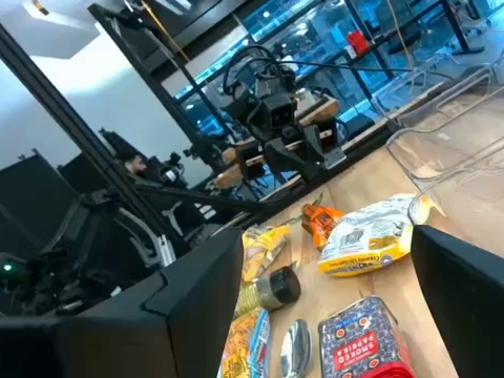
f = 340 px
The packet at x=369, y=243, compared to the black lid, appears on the right side in the image.
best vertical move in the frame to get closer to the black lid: down
